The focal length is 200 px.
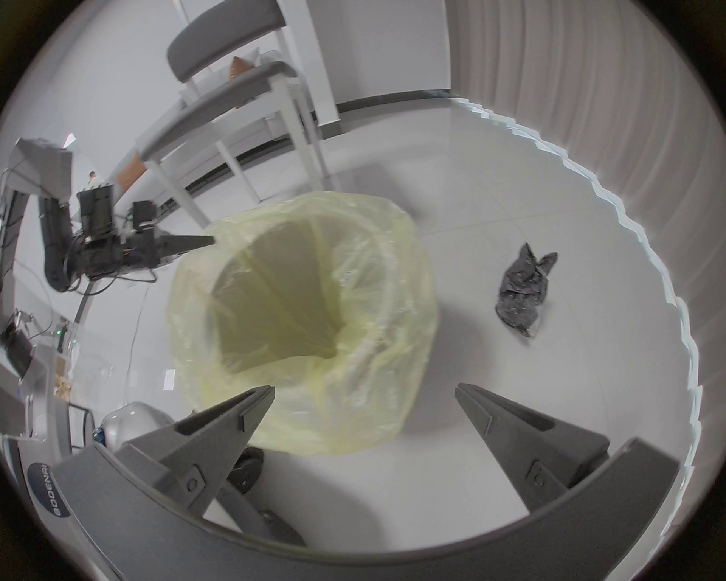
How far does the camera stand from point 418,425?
0.30 meters

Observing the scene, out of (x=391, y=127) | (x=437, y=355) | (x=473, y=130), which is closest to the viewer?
(x=437, y=355)

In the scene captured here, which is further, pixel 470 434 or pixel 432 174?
pixel 432 174

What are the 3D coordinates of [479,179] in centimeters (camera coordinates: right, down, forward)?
(42.2, -40.2, 58.4)

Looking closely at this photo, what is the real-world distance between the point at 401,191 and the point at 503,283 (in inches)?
18.26

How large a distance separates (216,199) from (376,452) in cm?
145.6

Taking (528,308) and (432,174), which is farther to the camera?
(432,174)

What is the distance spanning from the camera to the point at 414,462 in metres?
0.27

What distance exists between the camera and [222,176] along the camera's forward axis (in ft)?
3.95

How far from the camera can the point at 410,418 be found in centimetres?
30.6

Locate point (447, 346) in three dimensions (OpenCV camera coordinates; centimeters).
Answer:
(16.5, 10.7, 35.3)

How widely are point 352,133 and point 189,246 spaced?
1.25 metres

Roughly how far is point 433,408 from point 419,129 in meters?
1.29

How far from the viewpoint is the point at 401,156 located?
2.442 feet

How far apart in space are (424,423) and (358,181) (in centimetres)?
77.1

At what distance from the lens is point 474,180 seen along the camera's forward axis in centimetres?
58.5

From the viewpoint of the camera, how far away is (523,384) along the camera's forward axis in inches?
11.15

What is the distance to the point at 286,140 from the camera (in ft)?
3.63

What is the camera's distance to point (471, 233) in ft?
1.54

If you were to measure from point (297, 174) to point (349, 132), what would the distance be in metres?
0.54

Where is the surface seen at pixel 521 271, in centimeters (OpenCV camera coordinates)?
(23.7, -2.8, 24.2)

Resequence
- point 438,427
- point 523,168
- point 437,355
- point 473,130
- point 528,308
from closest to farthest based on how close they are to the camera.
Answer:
point 528,308
point 438,427
point 437,355
point 523,168
point 473,130
